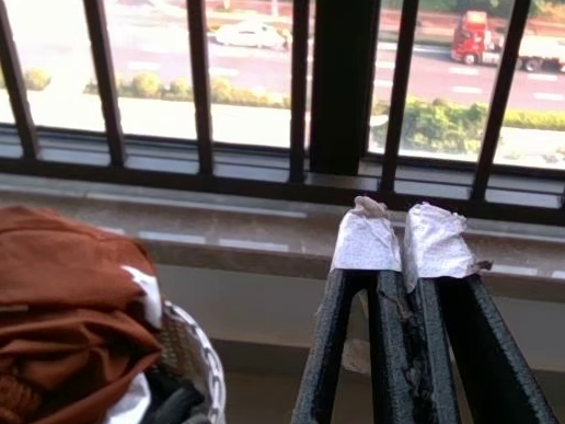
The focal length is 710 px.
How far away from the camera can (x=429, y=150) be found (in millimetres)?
1007

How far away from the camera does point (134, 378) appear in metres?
0.648

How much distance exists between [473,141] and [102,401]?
62.0cm

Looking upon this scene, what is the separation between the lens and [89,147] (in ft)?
3.424

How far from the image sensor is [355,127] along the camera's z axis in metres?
0.964

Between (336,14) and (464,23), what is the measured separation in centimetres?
16.1

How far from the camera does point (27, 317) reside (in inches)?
24.92

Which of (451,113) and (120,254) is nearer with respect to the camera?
(120,254)

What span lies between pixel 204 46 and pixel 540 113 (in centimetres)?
45.4

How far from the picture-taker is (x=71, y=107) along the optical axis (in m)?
1.045

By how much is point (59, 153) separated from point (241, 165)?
0.257 metres

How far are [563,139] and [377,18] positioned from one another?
325mm

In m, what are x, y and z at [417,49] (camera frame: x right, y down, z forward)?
(0.174, -0.205, 0.904)

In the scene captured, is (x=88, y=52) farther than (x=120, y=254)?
Yes

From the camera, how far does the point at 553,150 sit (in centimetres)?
98.2

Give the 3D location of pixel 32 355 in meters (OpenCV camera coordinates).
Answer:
(-0.212, 0.123, 0.614)

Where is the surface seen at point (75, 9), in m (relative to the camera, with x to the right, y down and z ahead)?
(-0.261, -0.256, 0.939)

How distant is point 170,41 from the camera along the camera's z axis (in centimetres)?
95.0

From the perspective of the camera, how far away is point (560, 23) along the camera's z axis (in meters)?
0.856

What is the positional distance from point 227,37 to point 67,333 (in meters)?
0.468

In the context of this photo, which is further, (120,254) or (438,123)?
(438,123)
